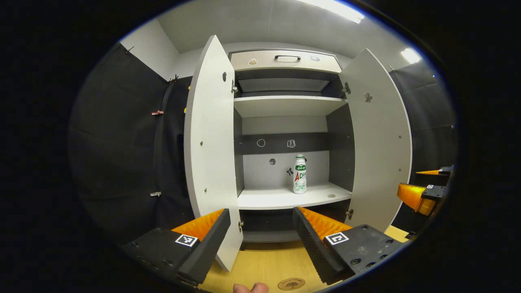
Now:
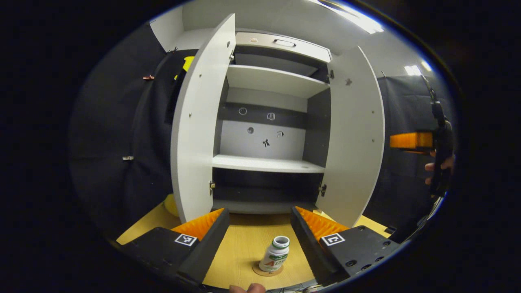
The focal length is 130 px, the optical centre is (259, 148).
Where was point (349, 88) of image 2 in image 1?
[369, 104]
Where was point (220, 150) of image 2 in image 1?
[245, 186]
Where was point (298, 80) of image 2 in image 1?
[311, 101]
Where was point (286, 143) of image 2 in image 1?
[311, 169]
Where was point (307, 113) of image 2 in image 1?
[327, 132]
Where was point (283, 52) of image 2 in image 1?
[288, 70]
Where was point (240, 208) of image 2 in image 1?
[270, 241]
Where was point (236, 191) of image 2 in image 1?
[265, 223]
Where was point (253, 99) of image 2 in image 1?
[269, 126]
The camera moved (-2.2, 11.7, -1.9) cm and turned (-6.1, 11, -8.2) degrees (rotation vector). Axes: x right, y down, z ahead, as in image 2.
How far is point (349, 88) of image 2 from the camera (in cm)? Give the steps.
In image 1: (369, 104)
Lens distortion: too large to triangulate
Depth by eye: about 36.6 cm
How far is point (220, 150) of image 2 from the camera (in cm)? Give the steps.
In image 1: (245, 186)
Lens distortion: too large to triangulate
Depth by eye: about 72.4 cm
